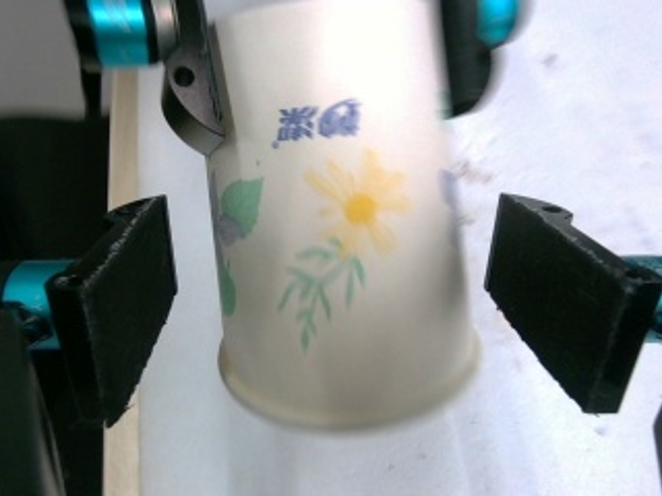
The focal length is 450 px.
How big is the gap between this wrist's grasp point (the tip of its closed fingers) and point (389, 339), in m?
0.021

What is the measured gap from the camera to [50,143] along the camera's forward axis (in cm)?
31.6

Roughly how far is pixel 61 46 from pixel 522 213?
4.255 feet

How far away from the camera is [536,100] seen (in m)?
0.287

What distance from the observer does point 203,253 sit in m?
0.207

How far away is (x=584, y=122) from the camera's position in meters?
0.284

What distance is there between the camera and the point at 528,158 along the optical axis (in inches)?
10.40

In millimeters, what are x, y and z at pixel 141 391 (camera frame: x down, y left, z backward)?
(59, 77, -177)

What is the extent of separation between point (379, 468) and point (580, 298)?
0.128 m

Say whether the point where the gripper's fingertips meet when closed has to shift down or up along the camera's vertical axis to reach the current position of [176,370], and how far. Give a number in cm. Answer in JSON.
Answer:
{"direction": "down", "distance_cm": 4.3}

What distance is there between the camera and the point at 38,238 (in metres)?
0.288

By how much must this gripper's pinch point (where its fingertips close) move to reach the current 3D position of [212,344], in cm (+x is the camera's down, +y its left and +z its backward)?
(3.3, 5.1, -7.7)

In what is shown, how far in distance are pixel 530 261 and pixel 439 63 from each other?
0.160ft

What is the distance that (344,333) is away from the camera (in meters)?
0.111

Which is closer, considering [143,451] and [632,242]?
[143,451]

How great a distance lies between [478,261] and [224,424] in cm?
14.1

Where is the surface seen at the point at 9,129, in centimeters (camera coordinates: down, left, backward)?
(-9.1, 24.7, -32.3)

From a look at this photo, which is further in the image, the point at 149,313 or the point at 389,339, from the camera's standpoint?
the point at 389,339

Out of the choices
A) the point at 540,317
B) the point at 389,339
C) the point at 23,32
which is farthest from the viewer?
the point at 23,32

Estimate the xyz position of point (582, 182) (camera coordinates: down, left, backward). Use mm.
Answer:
(-36, -140, -262)

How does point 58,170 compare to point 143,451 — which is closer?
point 143,451

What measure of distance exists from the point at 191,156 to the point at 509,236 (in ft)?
0.576

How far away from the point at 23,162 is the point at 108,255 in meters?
0.301

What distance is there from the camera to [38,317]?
0.075m

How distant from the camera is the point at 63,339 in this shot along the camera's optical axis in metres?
0.069

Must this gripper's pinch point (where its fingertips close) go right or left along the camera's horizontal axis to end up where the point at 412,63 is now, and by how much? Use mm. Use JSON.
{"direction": "right", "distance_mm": 18}

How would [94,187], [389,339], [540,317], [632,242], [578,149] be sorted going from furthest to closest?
[94,187]
[578,149]
[632,242]
[389,339]
[540,317]
